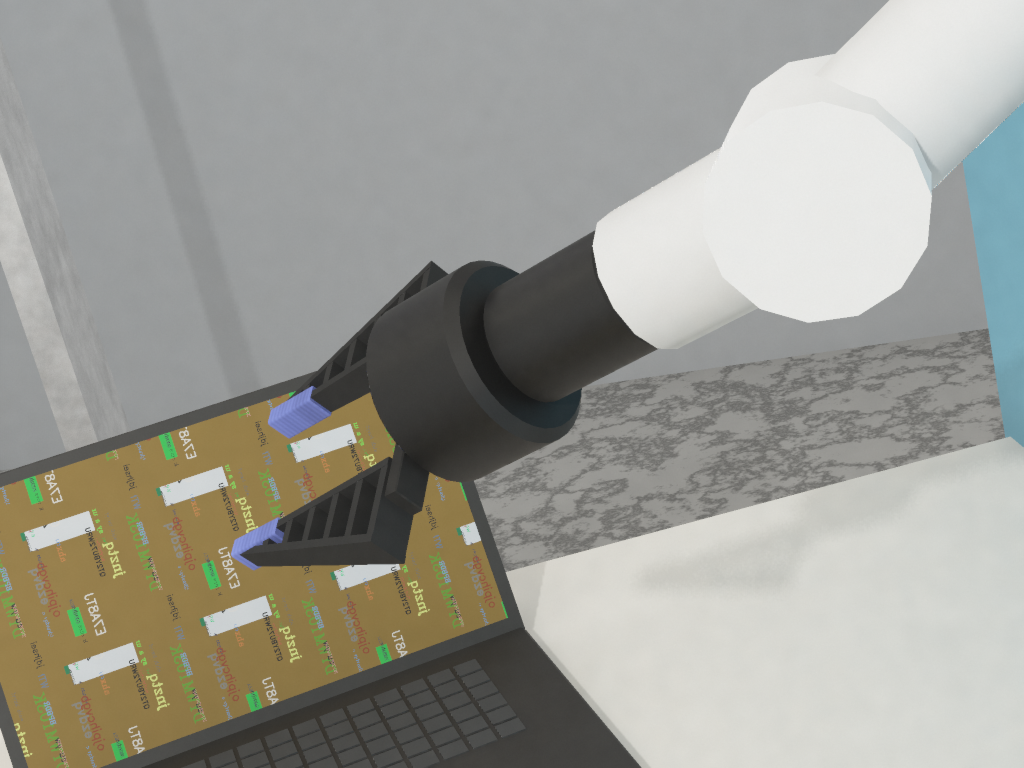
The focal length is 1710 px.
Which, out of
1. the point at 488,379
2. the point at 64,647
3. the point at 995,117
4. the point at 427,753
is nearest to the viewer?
the point at 995,117

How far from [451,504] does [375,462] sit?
60mm

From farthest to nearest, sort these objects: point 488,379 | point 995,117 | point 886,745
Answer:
point 886,745
point 488,379
point 995,117

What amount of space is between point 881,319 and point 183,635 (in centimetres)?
274.6

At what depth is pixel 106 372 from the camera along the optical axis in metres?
2.64

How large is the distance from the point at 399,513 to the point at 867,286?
0.610 ft

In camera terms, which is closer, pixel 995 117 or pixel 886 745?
pixel 995 117

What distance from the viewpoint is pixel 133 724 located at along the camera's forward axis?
1125 mm

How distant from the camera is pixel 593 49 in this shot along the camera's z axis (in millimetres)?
3599

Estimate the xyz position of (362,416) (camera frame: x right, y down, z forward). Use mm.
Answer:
(-104, 23, 1181)

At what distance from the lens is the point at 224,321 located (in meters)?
4.04

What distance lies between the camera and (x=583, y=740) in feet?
3.36

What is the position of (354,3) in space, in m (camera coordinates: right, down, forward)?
(-0.340, -0.821, 3.681)

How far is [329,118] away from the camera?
3.79 m

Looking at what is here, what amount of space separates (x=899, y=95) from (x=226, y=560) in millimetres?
761

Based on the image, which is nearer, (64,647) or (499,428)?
(499,428)

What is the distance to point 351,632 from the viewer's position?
116.0 centimetres

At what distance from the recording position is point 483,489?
344.4cm

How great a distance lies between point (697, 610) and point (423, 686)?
0.641 ft

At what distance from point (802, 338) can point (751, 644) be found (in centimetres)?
267.6

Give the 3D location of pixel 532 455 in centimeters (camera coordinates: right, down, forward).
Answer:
(4.3, 14.9, 355.8)

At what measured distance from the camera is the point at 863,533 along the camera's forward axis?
122.1 centimetres

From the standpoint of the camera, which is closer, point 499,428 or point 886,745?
point 499,428
